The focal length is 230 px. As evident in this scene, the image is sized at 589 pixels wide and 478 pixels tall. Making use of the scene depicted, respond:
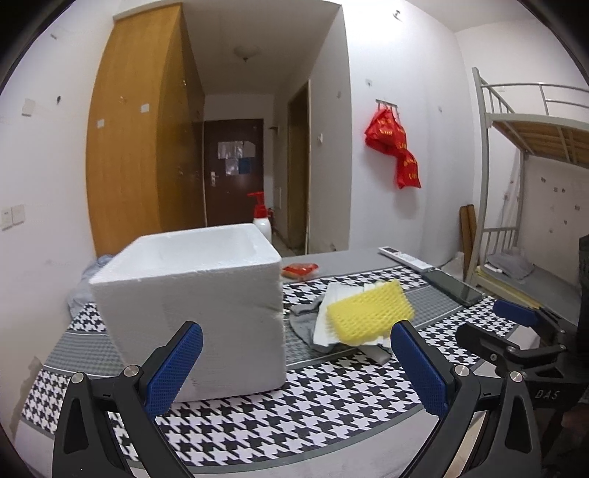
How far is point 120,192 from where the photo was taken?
3.640 ft

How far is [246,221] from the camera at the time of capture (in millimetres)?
3931

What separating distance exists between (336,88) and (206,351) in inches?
73.48

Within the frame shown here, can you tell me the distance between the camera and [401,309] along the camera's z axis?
0.939ft

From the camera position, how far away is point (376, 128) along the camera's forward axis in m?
1.264

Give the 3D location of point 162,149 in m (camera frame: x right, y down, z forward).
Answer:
(-0.923, -0.738, 1.240)

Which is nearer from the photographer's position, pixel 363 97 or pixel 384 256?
pixel 384 256

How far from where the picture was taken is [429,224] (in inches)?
69.13

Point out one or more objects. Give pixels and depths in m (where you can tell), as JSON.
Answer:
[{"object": "grey cloth", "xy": [304, 324], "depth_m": 0.351}, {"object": "yellow foam net", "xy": [370, 313]}, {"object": "bunk bed", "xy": [519, 177]}, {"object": "white foam box", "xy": [191, 305], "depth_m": 0.172}]

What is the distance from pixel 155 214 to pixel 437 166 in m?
2.226

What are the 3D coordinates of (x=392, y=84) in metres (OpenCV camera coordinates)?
(0.738, -1.323, 1.252)

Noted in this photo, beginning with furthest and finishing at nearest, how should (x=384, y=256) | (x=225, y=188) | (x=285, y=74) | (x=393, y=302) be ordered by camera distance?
(x=225, y=188) → (x=285, y=74) → (x=384, y=256) → (x=393, y=302)

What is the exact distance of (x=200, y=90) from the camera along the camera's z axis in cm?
249.8

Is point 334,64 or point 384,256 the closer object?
point 384,256

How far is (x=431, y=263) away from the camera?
6.258 ft

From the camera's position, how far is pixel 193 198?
2567 millimetres

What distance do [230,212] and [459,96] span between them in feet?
12.516

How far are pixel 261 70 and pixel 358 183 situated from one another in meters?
2.396
